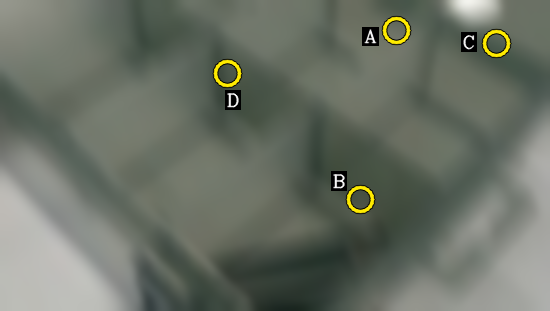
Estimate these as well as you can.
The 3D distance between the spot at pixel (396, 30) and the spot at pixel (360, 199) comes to 79 millimeters.
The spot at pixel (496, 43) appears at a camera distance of 238 millimeters.
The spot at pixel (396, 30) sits 275 millimeters from the camera.
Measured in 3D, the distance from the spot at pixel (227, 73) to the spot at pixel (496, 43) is 93 millimeters.
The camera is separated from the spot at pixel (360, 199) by 233 millimeters.
